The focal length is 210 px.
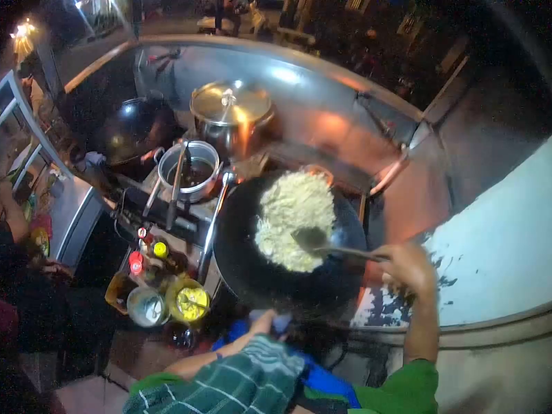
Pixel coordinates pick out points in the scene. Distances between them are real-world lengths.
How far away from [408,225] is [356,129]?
48.6 cm

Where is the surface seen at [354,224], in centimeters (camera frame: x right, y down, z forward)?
(26.6, 6.0, 68.2)

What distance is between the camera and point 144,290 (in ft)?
1.92

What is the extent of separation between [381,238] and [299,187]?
0.54 m

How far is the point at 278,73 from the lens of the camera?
789 millimetres

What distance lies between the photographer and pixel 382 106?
0.75 meters

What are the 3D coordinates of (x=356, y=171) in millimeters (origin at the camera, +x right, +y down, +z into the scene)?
(389, -173, 964)

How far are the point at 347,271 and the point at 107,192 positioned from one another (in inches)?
43.75

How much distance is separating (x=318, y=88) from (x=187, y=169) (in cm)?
62.9

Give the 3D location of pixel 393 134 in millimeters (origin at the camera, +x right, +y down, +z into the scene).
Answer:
(508, -321, 783)

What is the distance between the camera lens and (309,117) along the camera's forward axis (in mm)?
846

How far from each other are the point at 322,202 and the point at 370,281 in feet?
1.07

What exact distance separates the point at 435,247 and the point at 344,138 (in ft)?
2.07

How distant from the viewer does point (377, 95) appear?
743 millimetres

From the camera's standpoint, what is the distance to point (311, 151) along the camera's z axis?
0.93m

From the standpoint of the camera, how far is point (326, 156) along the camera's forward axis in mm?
945

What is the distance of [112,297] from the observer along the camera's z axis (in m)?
0.49

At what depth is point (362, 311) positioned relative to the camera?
618 millimetres
